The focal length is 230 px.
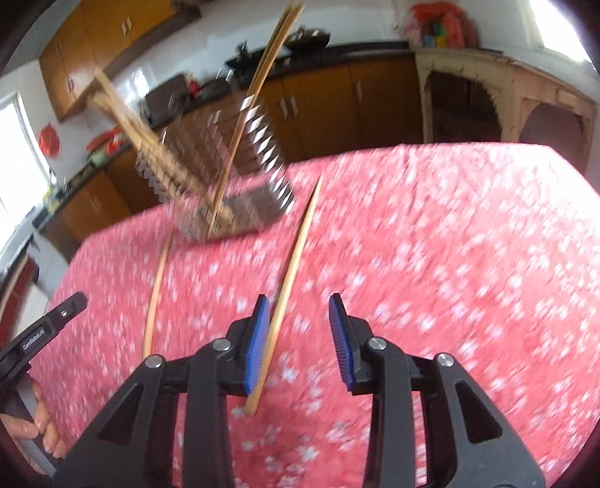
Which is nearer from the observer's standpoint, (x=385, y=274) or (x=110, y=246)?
(x=385, y=274)

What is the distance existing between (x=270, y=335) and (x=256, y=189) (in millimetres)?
136

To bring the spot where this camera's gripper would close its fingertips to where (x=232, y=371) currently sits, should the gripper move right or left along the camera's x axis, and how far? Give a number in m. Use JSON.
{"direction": "left", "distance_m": 0.023}

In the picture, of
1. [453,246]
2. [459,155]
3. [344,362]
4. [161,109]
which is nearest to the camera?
[344,362]

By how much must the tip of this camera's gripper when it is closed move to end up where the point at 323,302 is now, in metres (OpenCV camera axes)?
(0.017, 0.007, 0.039)

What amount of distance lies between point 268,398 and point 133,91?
239.4cm

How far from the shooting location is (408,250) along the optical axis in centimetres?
18.1

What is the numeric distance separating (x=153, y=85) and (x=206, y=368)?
7.389 feet

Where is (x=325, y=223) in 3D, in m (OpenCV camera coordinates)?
(0.026, -0.022, 0.231)

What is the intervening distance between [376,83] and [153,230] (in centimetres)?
128.7

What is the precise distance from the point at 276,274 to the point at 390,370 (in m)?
0.147

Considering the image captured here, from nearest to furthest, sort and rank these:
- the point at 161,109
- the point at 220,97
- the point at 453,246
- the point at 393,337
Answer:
the point at 393,337 < the point at 453,246 < the point at 220,97 < the point at 161,109

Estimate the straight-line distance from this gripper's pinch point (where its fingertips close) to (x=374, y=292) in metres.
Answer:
0.064

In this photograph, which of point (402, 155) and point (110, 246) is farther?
point (110, 246)

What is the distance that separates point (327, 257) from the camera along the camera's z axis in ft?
0.653

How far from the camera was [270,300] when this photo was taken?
0.182 meters

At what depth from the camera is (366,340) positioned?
0.079 m

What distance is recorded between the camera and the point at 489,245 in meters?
0.155

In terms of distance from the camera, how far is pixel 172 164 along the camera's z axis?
21.6cm

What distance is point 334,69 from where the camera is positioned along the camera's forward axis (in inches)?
37.74

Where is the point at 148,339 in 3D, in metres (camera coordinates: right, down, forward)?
(-0.145, 0.091, 0.174)

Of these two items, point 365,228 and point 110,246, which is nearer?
point 365,228

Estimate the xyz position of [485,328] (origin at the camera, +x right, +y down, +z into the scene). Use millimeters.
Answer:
(129, 58, 113)

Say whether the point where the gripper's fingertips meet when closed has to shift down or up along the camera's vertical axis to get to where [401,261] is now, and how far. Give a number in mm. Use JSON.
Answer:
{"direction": "up", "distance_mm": 23}

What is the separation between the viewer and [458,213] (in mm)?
192

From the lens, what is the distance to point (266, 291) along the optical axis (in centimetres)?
19.0

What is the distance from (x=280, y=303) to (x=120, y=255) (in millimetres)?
324
